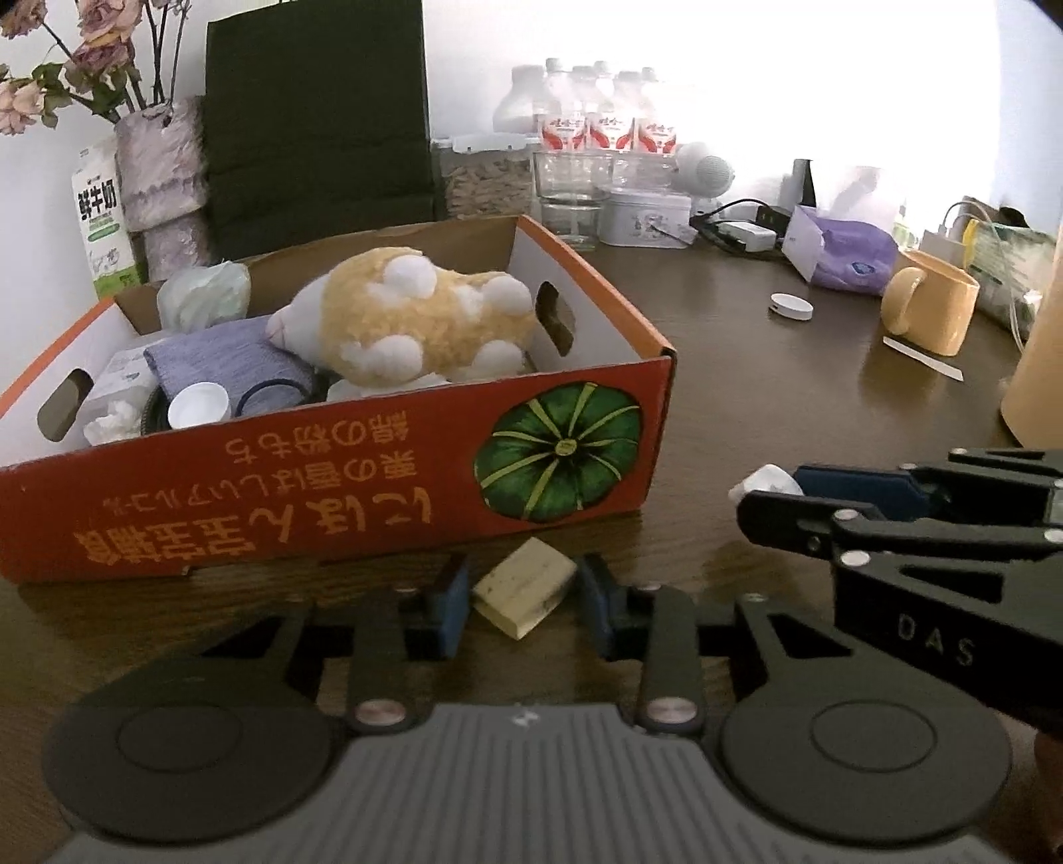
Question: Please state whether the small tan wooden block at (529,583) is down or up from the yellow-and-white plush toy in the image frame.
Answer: Down

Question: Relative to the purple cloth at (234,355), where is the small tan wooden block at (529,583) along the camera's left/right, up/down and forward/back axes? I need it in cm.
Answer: Right: 15.2 centimetres, down: 9.2 centimetres, back: 6.1 centimetres

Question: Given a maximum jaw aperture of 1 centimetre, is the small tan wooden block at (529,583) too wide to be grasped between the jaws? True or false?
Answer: True

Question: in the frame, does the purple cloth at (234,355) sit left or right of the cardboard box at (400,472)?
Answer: Left

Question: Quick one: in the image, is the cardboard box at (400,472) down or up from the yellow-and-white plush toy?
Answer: Down

